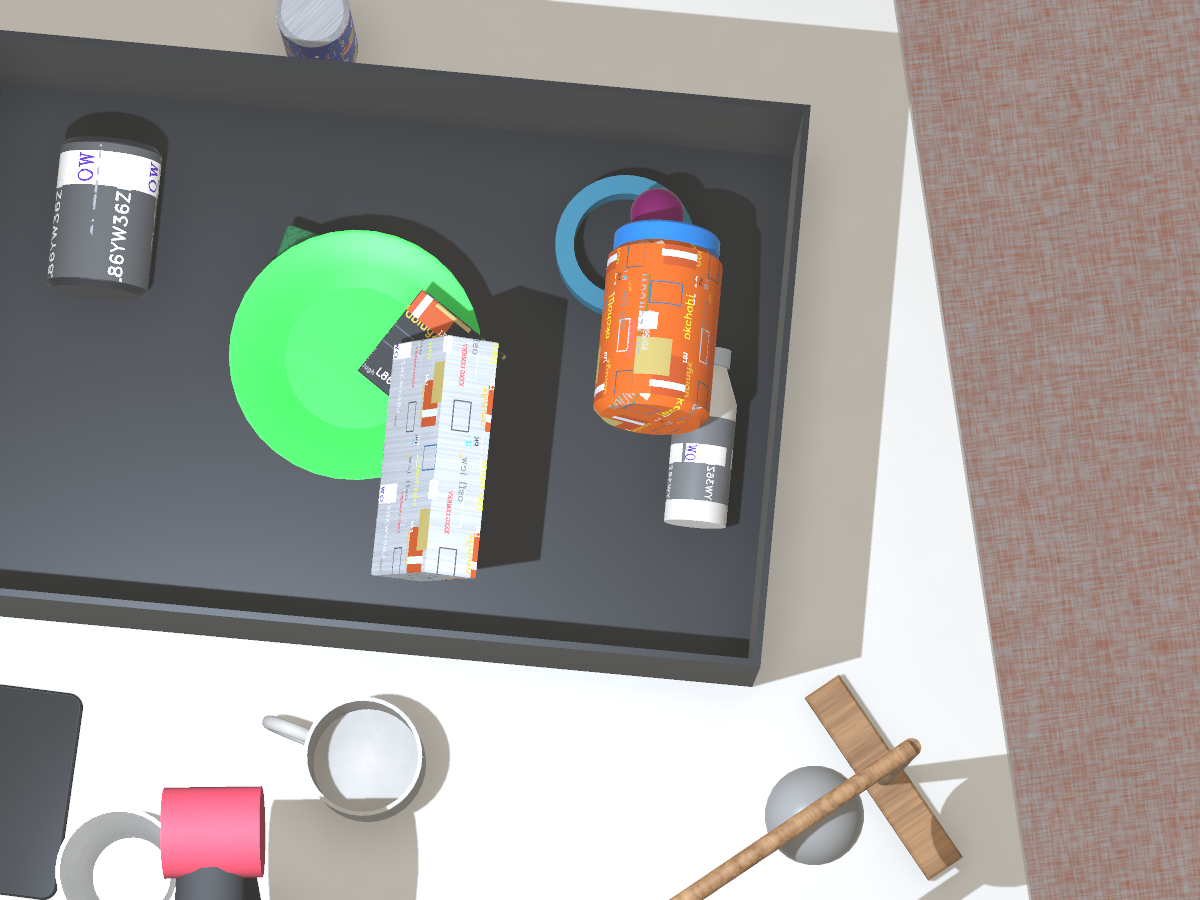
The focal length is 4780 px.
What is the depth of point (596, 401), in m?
3.421
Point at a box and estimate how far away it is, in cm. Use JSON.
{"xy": [435, 459], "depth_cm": 333.1}
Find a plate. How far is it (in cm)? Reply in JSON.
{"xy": [326, 343], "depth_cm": 348.7}
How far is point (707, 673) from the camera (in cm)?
341.7
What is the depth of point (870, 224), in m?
3.539
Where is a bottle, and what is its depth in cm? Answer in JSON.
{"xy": [704, 459], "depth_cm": 346.7}
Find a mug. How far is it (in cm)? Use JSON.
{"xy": [360, 757], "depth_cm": 348.2}
